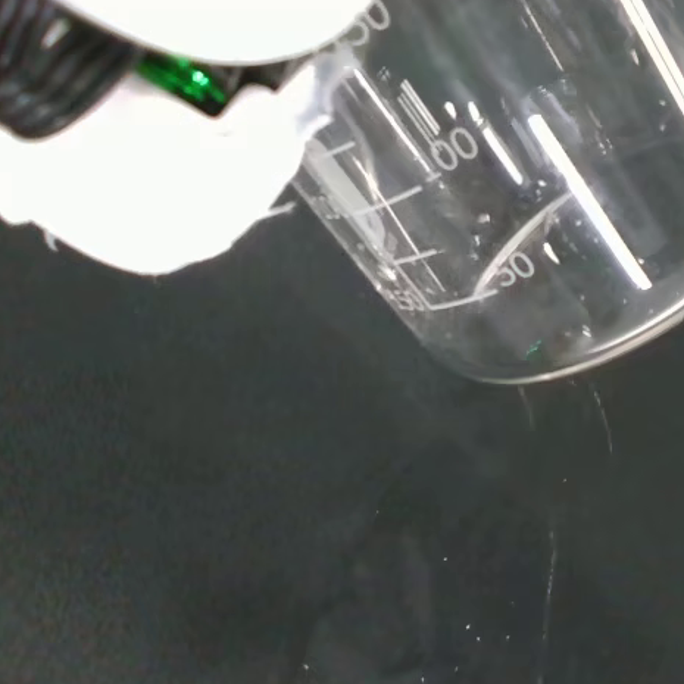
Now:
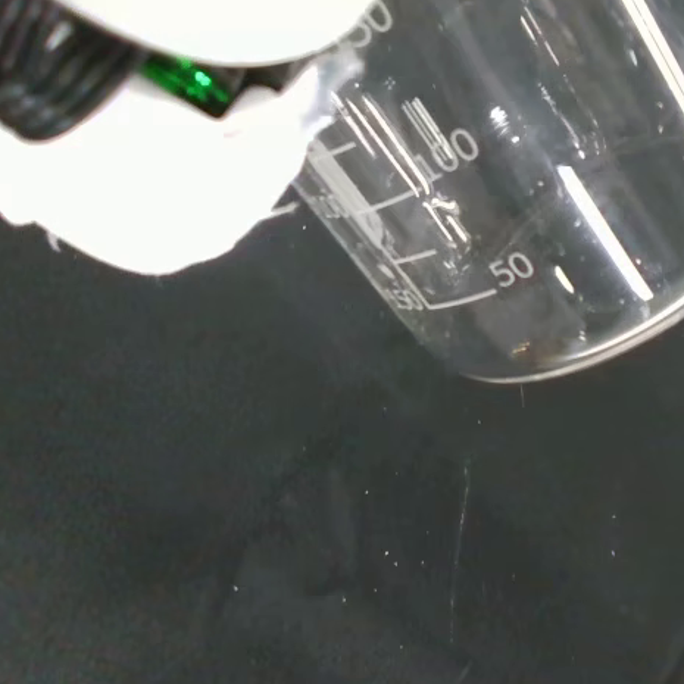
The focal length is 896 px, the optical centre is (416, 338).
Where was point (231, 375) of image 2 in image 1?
[299, 434]
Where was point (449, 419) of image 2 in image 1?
[532, 478]
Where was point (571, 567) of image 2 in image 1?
[671, 640]
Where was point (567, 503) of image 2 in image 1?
[663, 570]
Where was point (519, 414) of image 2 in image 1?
[608, 471]
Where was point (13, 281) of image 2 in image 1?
[72, 338]
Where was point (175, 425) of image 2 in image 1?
[240, 489]
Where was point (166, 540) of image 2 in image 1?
[232, 614]
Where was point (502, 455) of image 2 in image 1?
[590, 516]
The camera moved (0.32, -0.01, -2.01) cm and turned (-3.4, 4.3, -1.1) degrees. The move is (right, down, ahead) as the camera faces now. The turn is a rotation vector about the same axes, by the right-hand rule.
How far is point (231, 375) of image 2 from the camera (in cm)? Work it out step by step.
In image 1: (299, 434)
Lens distortion: small
Corrected for the turn = (299, 434) rotated by (3.4, -4.3, 1.1) degrees = (229, 378)
Disparity in y = 378 - 375 = 3 px, too small to triangulate
Estimated depth ≈ 28.3 cm
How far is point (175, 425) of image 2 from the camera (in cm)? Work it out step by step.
In image 1: (240, 489)
Lens distortion: small
Corrected for the turn = (240, 489) rotated by (3.4, -4.3, 1.1) degrees = (168, 433)
Disparity in y = 433 - 425 = 8 px, too small to triangulate
Estimated depth ≈ 27.5 cm
